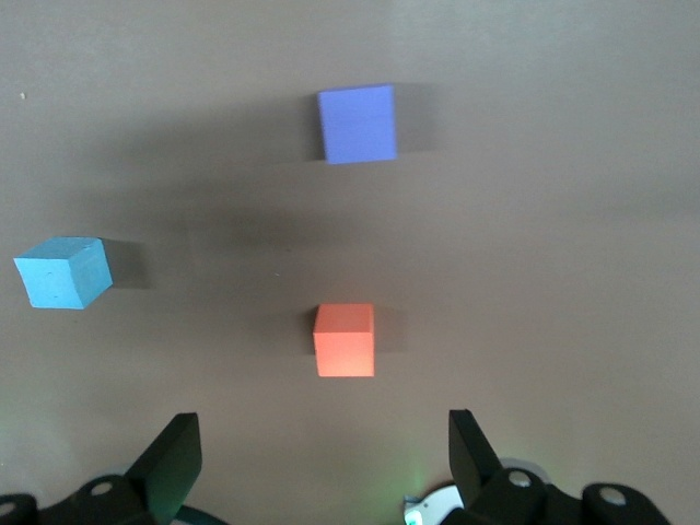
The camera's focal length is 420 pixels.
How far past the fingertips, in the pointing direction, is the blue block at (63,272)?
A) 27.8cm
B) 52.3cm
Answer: A
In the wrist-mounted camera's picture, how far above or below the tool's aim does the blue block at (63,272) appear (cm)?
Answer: Up 1.9cm
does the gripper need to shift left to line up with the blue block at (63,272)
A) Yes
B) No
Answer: A
